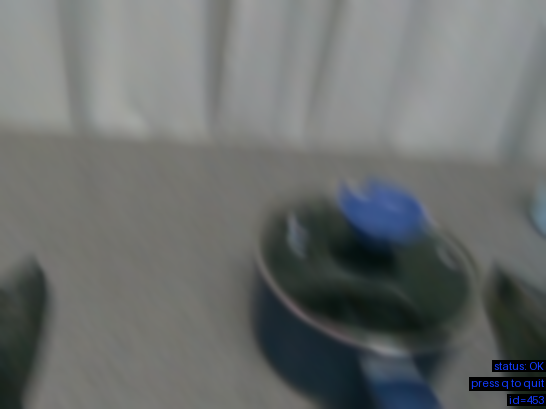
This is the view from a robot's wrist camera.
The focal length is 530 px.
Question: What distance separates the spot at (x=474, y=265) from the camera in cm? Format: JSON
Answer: {"estimate_cm": 42.0}

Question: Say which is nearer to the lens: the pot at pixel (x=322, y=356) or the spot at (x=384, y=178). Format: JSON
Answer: {"estimate": "pot at pixel (x=322, y=356)"}

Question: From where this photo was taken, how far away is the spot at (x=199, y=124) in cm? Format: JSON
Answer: {"estimate_cm": 70.0}

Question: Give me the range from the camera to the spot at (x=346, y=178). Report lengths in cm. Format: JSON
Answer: {"estimate_cm": 67.8}

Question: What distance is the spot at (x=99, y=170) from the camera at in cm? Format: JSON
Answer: {"estimate_cm": 62.2}

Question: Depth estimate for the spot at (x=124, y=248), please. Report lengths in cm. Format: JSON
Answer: {"estimate_cm": 51.4}

